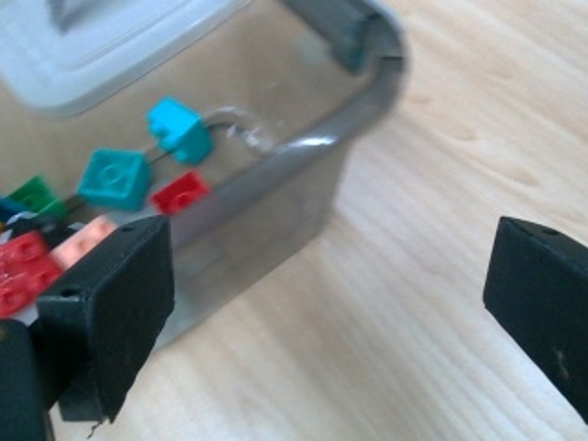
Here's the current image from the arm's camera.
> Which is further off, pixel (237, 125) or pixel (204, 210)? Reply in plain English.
When pixel (237, 125) and pixel (204, 210) are compared by camera distance, the farther is pixel (237, 125).
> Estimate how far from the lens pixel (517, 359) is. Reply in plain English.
The depth of pixel (517, 359) is 8.5 inches.
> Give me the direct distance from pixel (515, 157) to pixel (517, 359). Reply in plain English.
Measured point to point, pixel (515, 157) and pixel (517, 359) are 5.2 inches apart.
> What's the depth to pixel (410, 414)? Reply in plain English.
The estimated depth of pixel (410, 414) from the camera is 8.1 inches.
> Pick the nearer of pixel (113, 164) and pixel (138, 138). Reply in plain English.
Comparing pixel (113, 164) with pixel (138, 138), the nearer to the camera is pixel (113, 164).
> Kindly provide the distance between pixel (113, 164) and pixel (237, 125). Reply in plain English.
The actual distance between pixel (113, 164) and pixel (237, 125) is close to 3.5 inches.
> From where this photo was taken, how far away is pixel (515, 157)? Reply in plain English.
The camera is separated from pixel (515, 157) by 10.6 inches.
